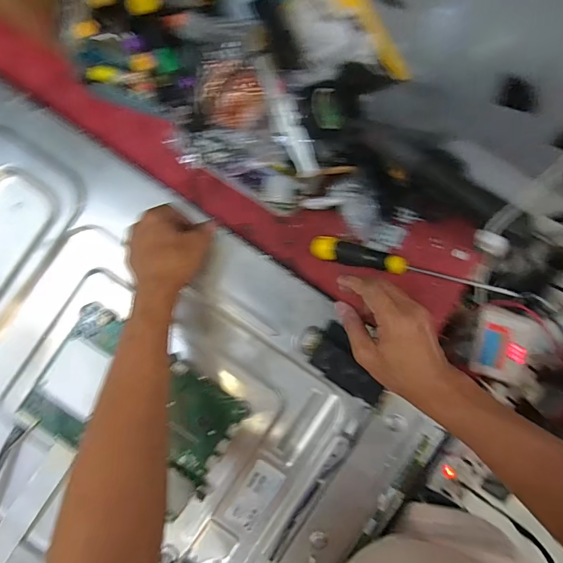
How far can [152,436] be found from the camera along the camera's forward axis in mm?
305

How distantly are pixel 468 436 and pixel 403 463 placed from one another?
0.13 m

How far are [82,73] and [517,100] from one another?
42.8cm

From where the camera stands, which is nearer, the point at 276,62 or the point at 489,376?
the point at 276,62

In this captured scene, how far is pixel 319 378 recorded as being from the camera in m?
0.46

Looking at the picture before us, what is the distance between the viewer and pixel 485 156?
1.315 feet

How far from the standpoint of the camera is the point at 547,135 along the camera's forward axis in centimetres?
32.9

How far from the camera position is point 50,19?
36.9cm

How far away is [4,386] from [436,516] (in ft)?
1.77

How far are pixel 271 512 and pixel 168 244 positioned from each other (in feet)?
1.07

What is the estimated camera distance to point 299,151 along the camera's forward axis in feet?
1.26

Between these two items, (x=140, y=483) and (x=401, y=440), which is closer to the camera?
(x=140, y=483)

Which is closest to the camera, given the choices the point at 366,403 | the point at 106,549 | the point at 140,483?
the point at 106,549

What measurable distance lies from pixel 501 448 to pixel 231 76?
40.7 centimetres

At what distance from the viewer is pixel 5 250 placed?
17.70 inches

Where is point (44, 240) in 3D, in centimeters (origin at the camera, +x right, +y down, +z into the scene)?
(-28.4, -5.0, 44.7)

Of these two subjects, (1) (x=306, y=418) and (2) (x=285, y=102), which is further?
(1) (x=306, y=418)

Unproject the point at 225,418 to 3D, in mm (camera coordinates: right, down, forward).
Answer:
(-66, 154, 453)

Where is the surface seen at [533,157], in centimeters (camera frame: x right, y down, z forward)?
(21.4, -10.7, 35.3)

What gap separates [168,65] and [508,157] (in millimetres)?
331

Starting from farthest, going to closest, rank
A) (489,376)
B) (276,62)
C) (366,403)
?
1. (489,376)
2. (366,403)
3. (276,62)

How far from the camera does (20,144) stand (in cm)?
44.6

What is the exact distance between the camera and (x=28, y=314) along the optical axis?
44.4cm
